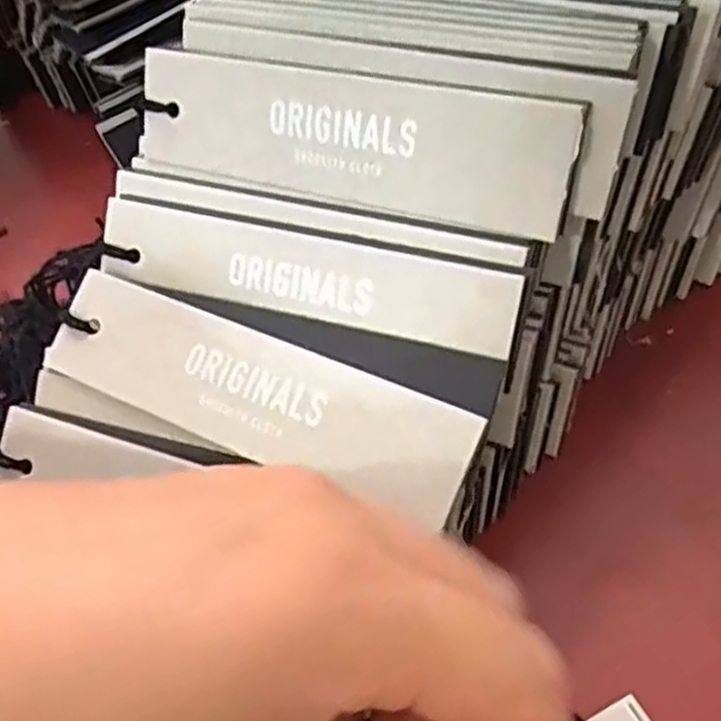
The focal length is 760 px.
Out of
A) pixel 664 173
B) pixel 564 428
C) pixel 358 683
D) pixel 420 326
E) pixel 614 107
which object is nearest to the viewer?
pixel 358 683

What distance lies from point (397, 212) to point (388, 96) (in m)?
0.029

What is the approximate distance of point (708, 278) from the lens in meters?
0.275

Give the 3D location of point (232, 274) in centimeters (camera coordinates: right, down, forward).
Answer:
(-3.6, -2.4, 21.4)

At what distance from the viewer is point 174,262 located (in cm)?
22.0

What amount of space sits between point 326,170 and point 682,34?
9.4 centimetres

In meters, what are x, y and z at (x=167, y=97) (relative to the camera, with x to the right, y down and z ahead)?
(-0.056, -0.076, 0.221)

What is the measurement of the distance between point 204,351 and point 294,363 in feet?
0.088

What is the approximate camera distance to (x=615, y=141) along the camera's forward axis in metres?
0.177

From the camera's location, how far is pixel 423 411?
0.188 metres

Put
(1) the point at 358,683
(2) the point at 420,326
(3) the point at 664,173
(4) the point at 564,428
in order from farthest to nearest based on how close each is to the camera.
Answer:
1. (4) the point at 564,428
2. (3) the point at 664,173
3. (2) the point at 420,326
4. (1) the point at 358,683

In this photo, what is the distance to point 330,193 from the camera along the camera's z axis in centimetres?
20.7

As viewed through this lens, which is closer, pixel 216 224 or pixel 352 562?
pixel 352 562

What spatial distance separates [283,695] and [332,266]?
0.120 meters

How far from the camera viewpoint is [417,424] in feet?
0.616

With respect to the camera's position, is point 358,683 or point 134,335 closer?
point 358,683

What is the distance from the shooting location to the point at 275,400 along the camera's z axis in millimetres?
200

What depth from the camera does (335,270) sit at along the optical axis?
0.668 feet

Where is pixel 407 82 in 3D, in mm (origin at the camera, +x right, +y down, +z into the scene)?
(12, -69, 190)

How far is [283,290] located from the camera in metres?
0.209

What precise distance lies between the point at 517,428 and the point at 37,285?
0.169 meters

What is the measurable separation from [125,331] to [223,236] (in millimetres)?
40

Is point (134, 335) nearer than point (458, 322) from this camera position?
No
